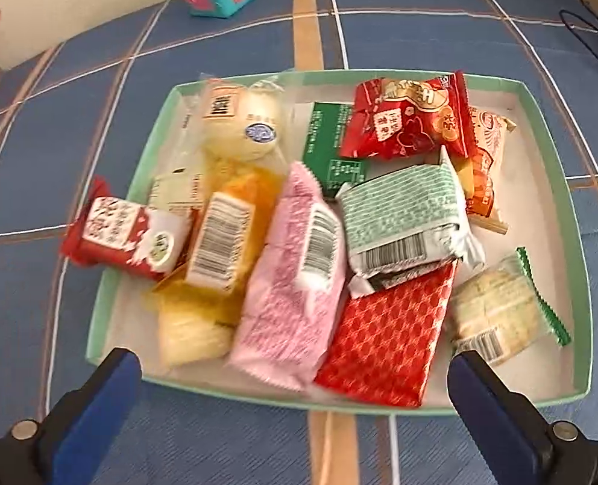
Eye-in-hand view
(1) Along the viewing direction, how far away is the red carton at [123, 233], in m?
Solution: 0.201
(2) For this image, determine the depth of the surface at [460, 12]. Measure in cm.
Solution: 32.4
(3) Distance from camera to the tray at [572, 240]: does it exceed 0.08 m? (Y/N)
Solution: Y.
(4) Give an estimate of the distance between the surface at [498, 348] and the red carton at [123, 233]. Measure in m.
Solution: 0.218
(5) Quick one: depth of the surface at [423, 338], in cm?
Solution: 17.5
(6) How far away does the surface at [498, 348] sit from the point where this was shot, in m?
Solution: 0.168
